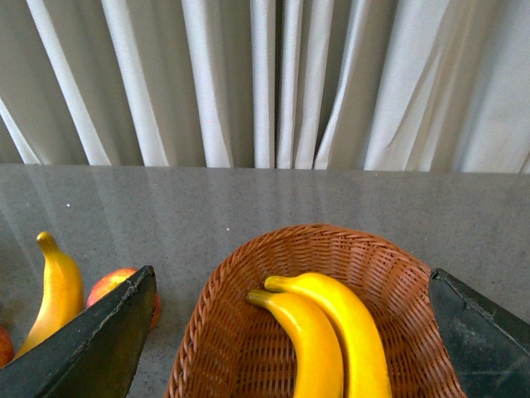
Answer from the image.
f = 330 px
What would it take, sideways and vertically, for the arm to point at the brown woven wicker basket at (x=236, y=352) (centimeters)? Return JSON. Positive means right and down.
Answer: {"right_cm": -3.6, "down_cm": 20.9}
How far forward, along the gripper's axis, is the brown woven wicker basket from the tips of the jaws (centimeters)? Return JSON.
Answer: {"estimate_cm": 12.3}
